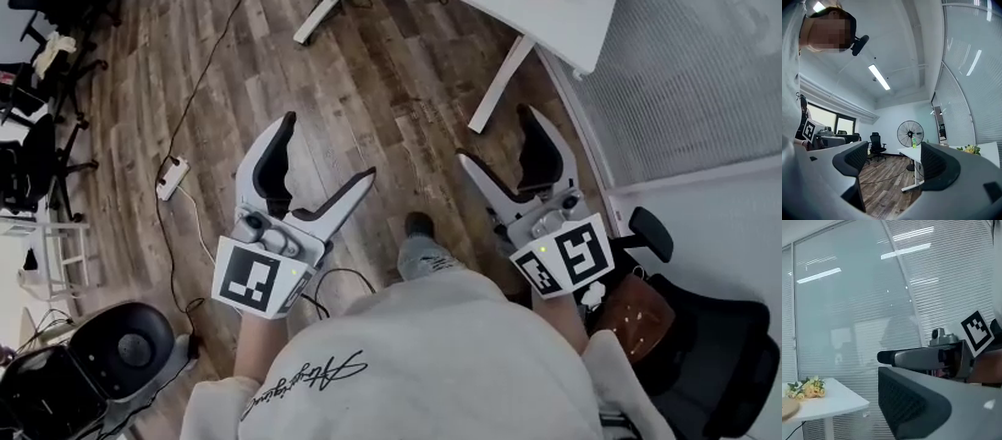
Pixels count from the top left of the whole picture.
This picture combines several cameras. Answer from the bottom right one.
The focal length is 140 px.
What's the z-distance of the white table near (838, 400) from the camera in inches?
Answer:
25.6 in.
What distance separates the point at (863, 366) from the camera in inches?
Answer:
44.1 in.
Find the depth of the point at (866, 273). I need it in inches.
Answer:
45.6 in.
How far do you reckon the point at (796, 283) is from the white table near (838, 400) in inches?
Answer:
46.9 in.
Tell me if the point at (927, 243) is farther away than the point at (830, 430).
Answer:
Yes.
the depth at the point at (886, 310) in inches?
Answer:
45.2 in.
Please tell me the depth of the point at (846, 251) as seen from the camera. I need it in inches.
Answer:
45.9 in.
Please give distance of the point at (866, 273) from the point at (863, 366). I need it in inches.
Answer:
31.1 in.
